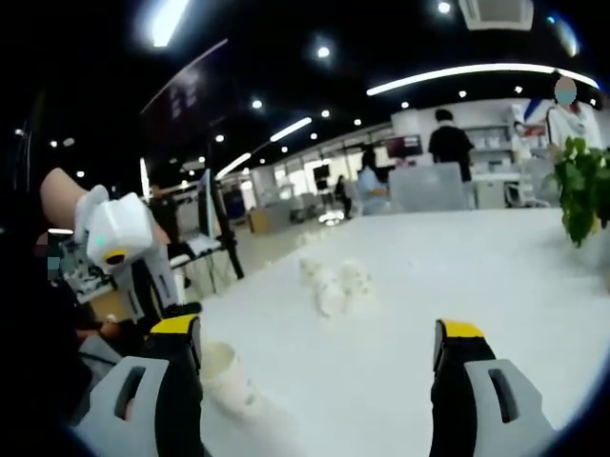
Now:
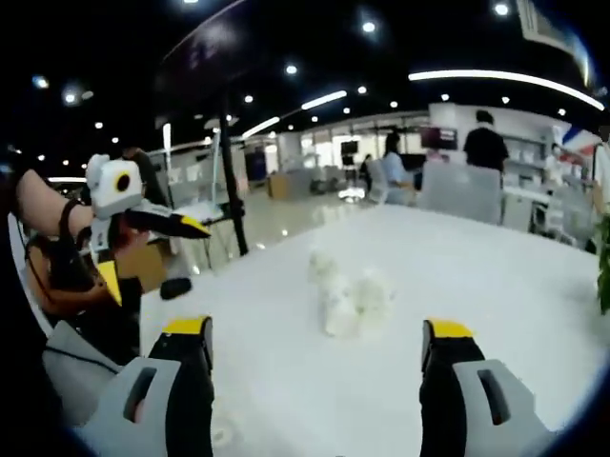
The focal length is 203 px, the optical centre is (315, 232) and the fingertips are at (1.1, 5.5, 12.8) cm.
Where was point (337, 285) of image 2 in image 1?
[326, 275]
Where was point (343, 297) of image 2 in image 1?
[331, 283]
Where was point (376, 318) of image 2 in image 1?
[362, 297]
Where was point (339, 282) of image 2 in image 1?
[327, 273]
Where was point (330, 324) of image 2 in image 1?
[323, 305]
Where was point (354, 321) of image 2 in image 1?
[343, 301]
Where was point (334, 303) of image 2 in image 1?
[325, 289]
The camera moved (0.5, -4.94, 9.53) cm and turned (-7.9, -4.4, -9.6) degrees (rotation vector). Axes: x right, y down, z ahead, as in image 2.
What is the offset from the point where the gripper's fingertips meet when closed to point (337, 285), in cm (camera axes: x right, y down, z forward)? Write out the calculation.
In image 1: (326, 275)
Lens distortion: small
With the camera's turn undone = (326, 275) rotated by (7.9, 4.4, 9.6) degrees = (336, 249)
Shift in y = 249 − 285 = -36 px
Pixels from centre = 249 − 232 = 17 px
Depth = (focal length × move down − pixels from centre × move ahead) ÷ shift = (203 × (-4.94) − 17 × 9.53) ÷ (-36) = (-1002.82 − 162.01) ÷ (-36) = -1164.83 ÷ (-36) = 32.4 cm
Right of the camera ≈ 3.6 cm
Down from the camera ≈ 8.8 cm
Offset = (right, down, depth) − fingertips = (3.6, 8.8, 32.4) − (1.1, 5.5, 12.8) = (2.5, 3.3, 19.6) cm
Between the fingers? no
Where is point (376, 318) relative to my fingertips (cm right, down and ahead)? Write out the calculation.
In image 1: (362, 297)
Lens distortion: too large to triangulate
Depth ≈ 31.9 cm
Right of the camera ≈ 10.7 cm
Down from the camera ≈ 15.0 cm
Offset = (right, down, depth) − fingertips = (10.7, 15.0, 31.9) − (1.1, 5.5, 12.8) = (9.6, 9.5, 19.1) cm
Between the fingers? no
